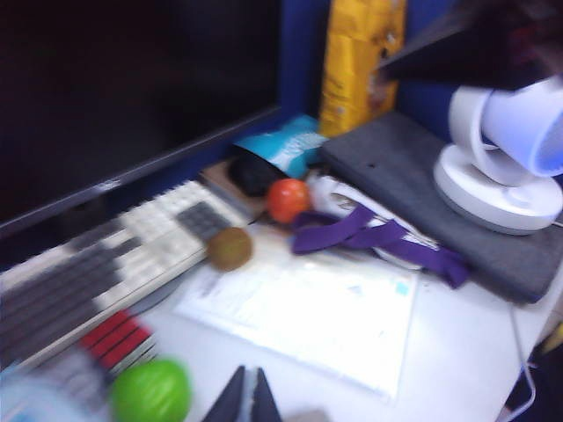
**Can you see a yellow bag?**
yep

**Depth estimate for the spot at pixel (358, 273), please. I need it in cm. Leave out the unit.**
60.3

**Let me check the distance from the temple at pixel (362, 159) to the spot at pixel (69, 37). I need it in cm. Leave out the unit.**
not visible

